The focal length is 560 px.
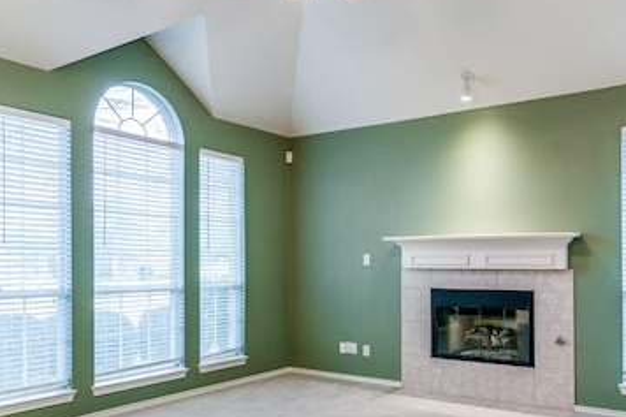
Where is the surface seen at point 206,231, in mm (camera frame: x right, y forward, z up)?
(-1041, 5689, -247)

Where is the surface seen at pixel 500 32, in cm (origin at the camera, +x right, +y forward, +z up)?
(149, 446, 137)

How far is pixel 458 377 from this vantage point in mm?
5162

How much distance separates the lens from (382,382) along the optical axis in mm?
5675

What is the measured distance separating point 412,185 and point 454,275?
1.03m

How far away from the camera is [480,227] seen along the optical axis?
5222mm

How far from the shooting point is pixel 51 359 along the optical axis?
14.4 ft

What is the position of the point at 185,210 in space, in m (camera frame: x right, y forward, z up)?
(-1.19, 5.48, -0.04)

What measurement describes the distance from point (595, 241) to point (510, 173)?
0.98m

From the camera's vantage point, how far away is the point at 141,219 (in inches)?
202

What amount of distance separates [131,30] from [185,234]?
190 cm

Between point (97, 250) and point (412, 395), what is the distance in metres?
3.10

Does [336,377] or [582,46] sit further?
[336,377]

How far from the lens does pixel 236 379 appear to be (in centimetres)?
582

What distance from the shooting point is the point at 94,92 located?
4.83 m

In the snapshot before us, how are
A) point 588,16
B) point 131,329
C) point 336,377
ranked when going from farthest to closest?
1. point 336,377
2. point 131,329
3. point 588,16

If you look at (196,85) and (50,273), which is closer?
(50,273)

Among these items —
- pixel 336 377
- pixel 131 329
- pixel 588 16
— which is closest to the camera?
pixel 588 16

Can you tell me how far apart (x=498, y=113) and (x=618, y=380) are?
2.59 meters

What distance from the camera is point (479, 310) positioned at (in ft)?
17.0

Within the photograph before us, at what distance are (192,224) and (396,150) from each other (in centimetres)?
219

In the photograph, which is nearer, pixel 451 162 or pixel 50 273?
pixel 50 273

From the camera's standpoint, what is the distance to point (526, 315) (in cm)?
484
